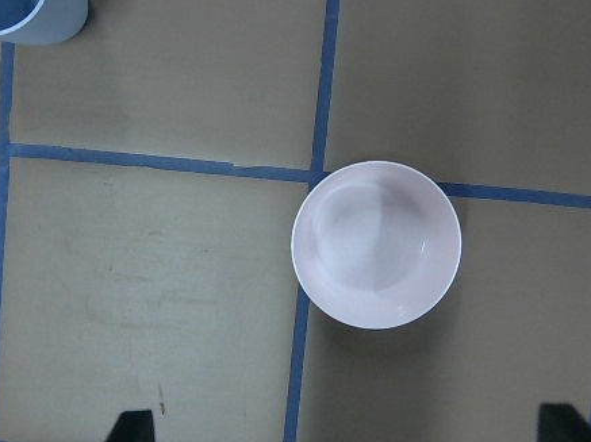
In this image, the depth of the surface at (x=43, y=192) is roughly 0.483 meters.
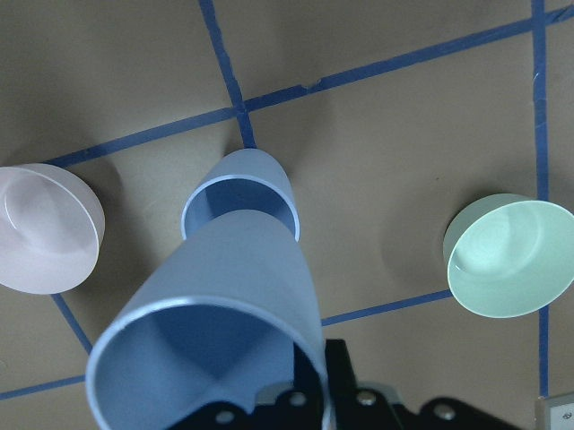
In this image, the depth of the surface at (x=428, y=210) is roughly 0.387 meters.
